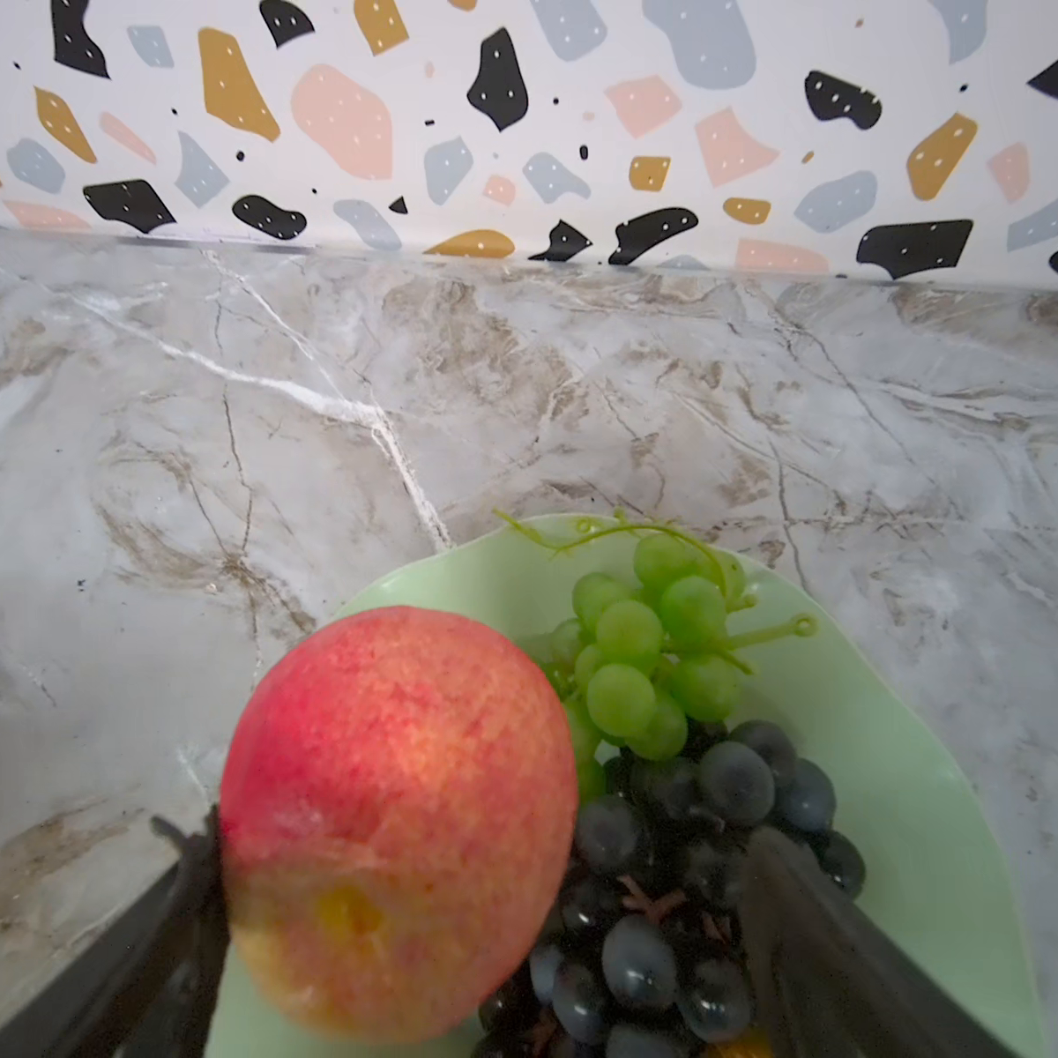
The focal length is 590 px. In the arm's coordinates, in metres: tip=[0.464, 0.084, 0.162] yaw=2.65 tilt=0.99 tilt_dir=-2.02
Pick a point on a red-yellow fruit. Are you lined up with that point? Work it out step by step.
Red-yellow fruit: pixel (398, 816)
Spot straight below the gripper: (494, 864)
Error right in the image ≈ -0.013 m
Error up in the image ≈ 0.005 m
Image right, in the arm's axes = (cos(yaw), sin(yaw)) = (cos(2.65), sin(2.65)) = (-0.882, 0.472)
Image up, in the arm's axes = (-sin(yaw), cos(yaw)) = (-0.472, -0.882)
Move = error right * image right + error up * image up = -0.013 * (-0.882, 0.472) + 0.005 * (-0.472, -0.882) = (0.009, -0.011) m
Goal = tip + move = (0.464, 0.084) + (0.009, -0.011) = (0.473, 0.073) m
Length of the move = sqrt(0.009^2 + (-0.011)^2) = 0.014 m
Lined up (within 0.02 m)? 0.014 < 0.02, so yes
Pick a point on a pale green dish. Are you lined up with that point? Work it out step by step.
Pale green dish: pixel (894, 733)
Spot straight below the gripper: (494, 864)
Error right in the image ≈ 0.114 m
Error up in the image ≈ 0.036 m
Image right, in the arm's axes = (cos(yaw), sin(yaw)) = (cos(2.65), sin(2.65)) = (-0.882, 0.472)
Image up, in the arm's axes = (-sin(yaw), cos(yaw)) = (-0.472, -0.882)
Move = error right * image right + error up * image up = 0.114 * (-0.882, 0.472) + 0.036 * (-0.472, -0.882) = (-0.118, 0.022) m
Goal = tip + move = (0.464, 0.084) + (-0.118, 0.022) = (0.346, 0.106) m
Length of the move = sqrt((-0.118)^2 + 0.022^2) = 0.120 m
Lined up (within 0.02 m)? 0.120 >= 0.02, so no
